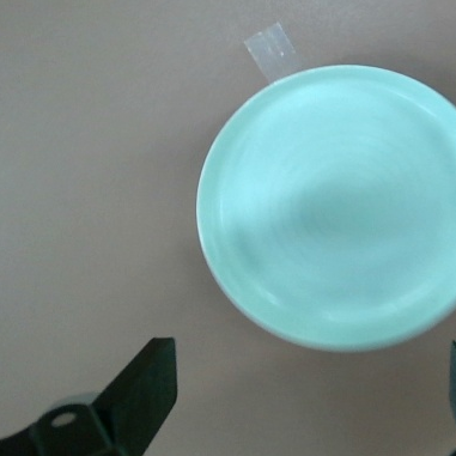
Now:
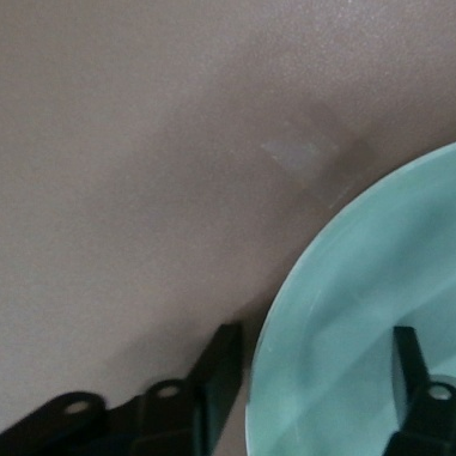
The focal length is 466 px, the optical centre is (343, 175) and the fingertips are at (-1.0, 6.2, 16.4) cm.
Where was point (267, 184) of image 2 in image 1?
[241, 62]
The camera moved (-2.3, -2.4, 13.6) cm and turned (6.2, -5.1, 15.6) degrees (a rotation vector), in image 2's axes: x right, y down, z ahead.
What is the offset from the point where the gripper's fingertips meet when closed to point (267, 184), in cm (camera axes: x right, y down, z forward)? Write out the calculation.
Match in image 1: (241, 62)
Lens distortion: small
Corrected for the turn = (241, 62) rotated by (-6.2, 5.1, -15.6) degrees = (266, 140)
Parallax in y = 140 - 184 = -44 px
Pixels from centre = 140 - 175 = -35 px
Depth = (focal length * move down - pixels from centre * move ahead) / parallax = (466 * (-2.4) - (-35) * 13.6) / (-44) = (-1118.4 - (-476)) / (-44) = -642.4 / (-44) = 14.6 cm
Right of the camera = (x - centre x) * depth / focal length = (267 - 343) * 14.6 / 466 = -2.4 cm
Down from the camera = (y - centre y) * depth / focal length = (184 - 175) * 14.6 / 466 = 0.3 cm
From the fingertips = (right, down, depth) - fingertips = (-2.4, 0.3, 14.6) - (-1.0, 6.2, 16.4) = (-1.4, -5.9, -1.8) cm
Between the fingers? no
